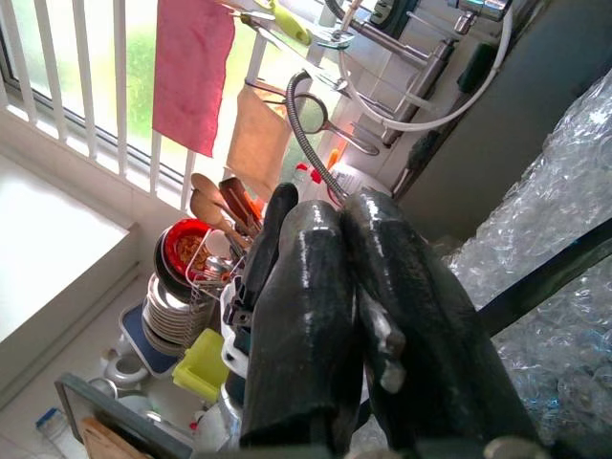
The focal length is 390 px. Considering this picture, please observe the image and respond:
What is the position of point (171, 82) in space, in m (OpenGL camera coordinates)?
(-0.266, 0.277, -0.756)

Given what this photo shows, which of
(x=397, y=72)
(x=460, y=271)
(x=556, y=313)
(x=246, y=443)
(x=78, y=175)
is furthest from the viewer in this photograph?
(x=78, y=175)

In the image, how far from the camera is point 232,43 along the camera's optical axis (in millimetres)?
674

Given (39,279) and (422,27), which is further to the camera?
(39,279)

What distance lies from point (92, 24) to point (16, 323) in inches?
27.83

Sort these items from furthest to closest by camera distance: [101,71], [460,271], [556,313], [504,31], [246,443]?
[101,71], [504,31], [460,271], [556,313], [246,443]

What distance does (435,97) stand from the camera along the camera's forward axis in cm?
54.1

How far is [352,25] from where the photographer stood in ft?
1.785

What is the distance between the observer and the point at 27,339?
3.047 ft

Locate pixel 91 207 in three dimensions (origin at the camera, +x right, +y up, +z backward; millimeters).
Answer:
(-594, 39, -1047)

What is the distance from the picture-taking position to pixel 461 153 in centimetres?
55.3

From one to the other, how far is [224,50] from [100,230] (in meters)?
0.627

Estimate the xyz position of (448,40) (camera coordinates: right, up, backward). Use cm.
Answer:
(19.1, 23.9, -49.7)

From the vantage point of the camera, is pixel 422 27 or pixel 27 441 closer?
pixel 422 27

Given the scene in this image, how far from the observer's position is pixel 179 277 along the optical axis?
834 millimetres

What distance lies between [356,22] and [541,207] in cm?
49.6

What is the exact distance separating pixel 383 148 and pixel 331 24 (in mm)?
224

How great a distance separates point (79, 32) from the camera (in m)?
0.799

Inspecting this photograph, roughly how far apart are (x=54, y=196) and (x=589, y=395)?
1.230m

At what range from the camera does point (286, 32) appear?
562 mm

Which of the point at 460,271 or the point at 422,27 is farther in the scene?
the point at 422,27

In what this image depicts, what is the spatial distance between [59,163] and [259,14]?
0.781 m

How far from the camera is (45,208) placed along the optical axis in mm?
1028
